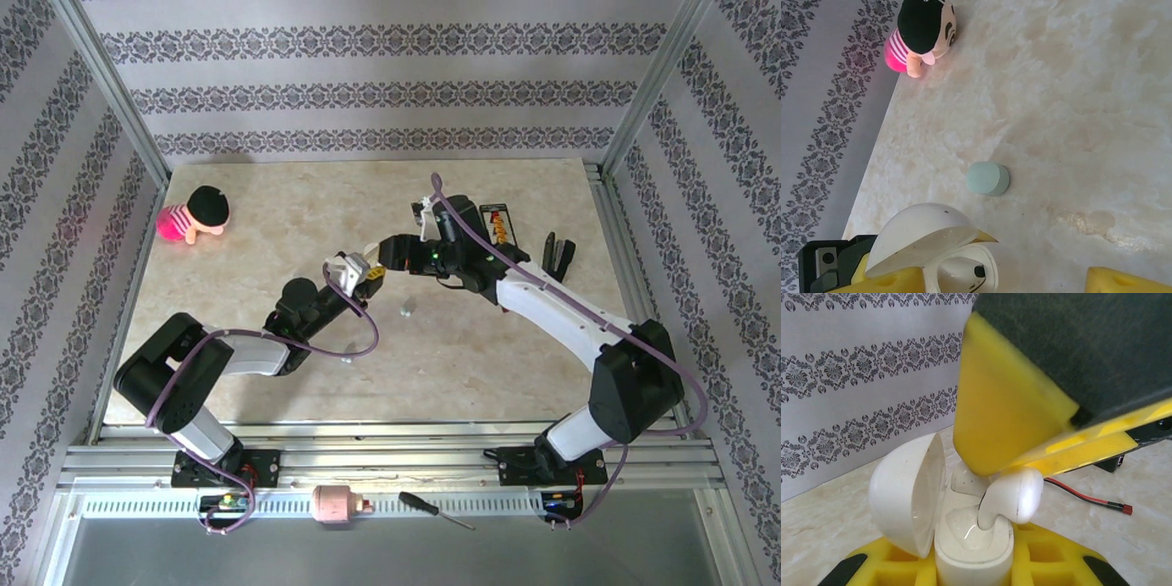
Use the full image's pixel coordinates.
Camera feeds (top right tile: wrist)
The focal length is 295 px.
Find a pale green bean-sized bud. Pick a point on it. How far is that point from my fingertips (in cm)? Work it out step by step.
Where the fingertips would meet: pixel (1005, 281), depth ≈ 9.3 cm
Pale green bean-sized bud: pixel (987, 178), depth ≈ 35.7 cm
Ahead = object depth - fingertip depth = 35.7 - 9.3 = 26.4 cm
Right of the fingertips ≈ -1.9 cm
Down from the fingertips ≈ -2.6 cm
Distance = √(ahead² + right² + down²) = √(26.4² + (-1.9)² + (-2.6)²) = 26.6 cm
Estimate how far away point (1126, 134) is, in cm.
28.7
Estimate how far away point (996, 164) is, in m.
0.35
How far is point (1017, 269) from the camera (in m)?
0.10
